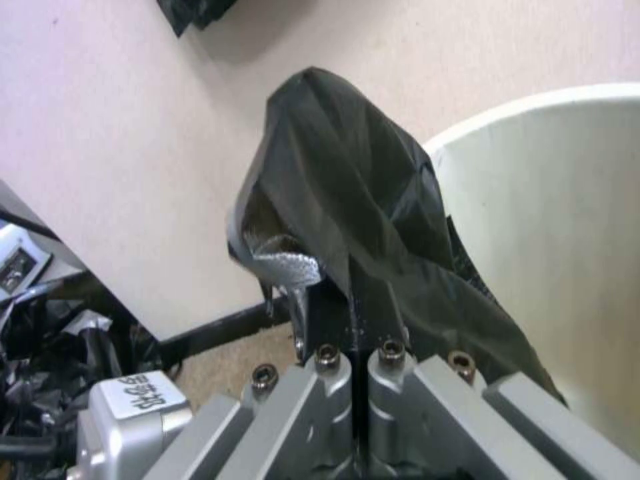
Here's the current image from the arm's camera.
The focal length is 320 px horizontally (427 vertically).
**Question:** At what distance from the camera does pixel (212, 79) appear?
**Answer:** Pixel (212, 79) sits about 42.9 centimeters away.

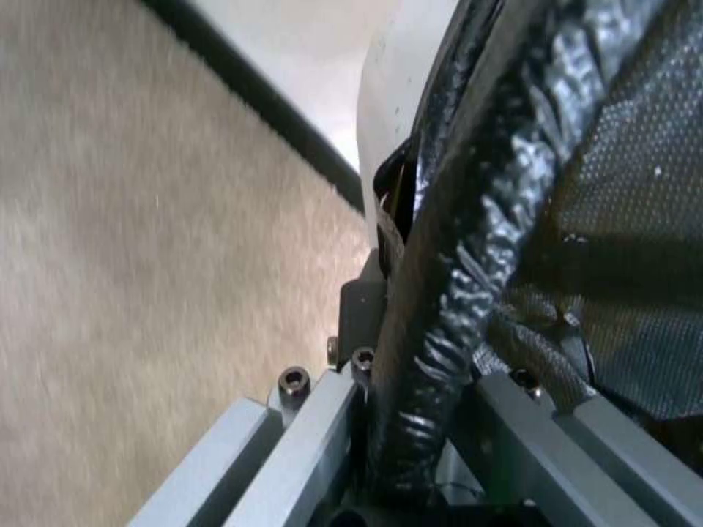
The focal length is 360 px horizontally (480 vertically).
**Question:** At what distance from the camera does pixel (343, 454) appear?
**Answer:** Pixel (343, 454) sits about 8.5 centimeters away.

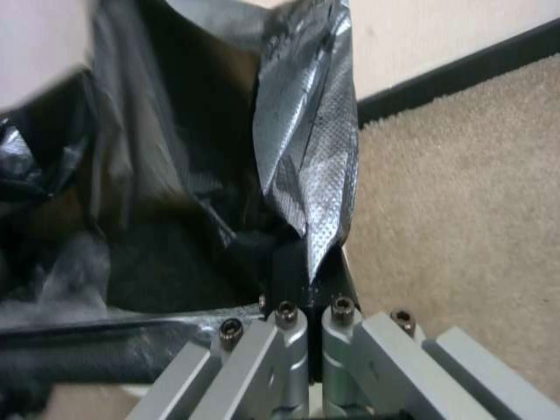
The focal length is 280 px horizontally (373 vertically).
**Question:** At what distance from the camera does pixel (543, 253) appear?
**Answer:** Pixel (543, 253) sits about 38.5 centimeters away.

